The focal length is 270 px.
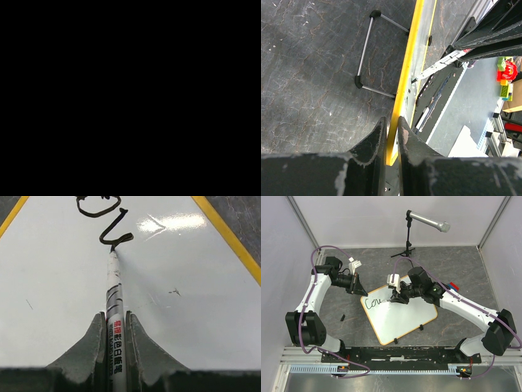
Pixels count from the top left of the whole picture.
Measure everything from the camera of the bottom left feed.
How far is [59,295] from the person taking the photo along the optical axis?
223 mm

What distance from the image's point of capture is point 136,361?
82 mm

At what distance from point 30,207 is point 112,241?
80 millimetres

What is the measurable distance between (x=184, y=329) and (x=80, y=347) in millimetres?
102

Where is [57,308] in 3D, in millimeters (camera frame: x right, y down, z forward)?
(-63, 12, 228)

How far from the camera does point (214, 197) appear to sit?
0.380m

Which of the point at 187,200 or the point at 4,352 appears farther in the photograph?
the point at 4,352

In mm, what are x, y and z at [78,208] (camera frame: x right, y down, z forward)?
(-38, -63, 194)

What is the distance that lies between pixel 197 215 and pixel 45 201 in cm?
11.8

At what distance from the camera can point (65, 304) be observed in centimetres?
22.3

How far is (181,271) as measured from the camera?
172mm

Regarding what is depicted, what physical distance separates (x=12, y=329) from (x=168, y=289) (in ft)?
0.553

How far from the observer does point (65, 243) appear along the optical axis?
0.677 feet

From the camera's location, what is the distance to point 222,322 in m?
0.170

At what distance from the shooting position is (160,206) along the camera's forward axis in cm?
16.8

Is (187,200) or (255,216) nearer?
(187,200)

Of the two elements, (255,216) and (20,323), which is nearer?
(20,323)
